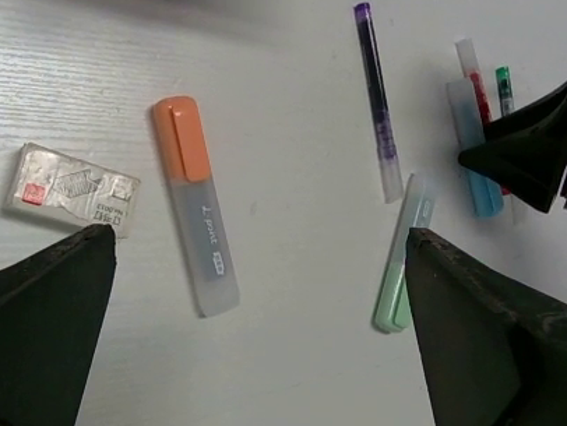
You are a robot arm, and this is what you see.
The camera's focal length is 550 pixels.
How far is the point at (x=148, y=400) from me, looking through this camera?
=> 286 millimetres
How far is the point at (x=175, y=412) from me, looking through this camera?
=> 295 millimetres
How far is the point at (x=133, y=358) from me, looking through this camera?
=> 281 millimetres
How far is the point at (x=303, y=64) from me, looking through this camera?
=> 351 millimetres
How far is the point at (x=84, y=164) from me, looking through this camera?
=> 251 millimetres
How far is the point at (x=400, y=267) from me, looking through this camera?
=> 392 millimetres
